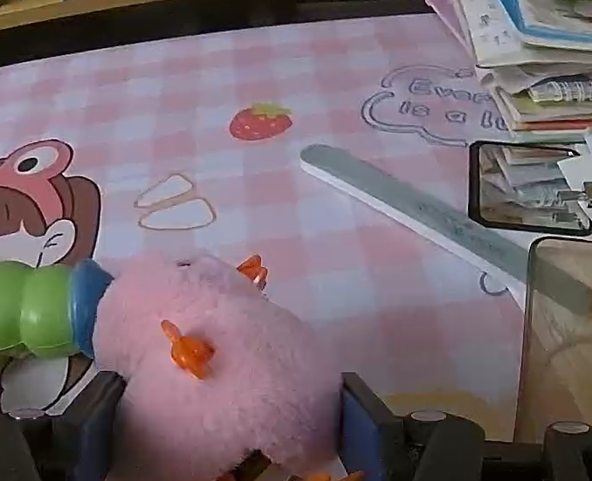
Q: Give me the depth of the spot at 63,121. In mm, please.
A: 431 mm
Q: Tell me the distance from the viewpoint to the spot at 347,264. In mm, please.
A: 309 mm
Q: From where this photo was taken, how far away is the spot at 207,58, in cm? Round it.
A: 48 cm
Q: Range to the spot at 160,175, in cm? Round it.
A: 37 cm
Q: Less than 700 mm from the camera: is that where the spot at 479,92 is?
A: yes
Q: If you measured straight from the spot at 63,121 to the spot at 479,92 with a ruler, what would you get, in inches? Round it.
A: 11 in
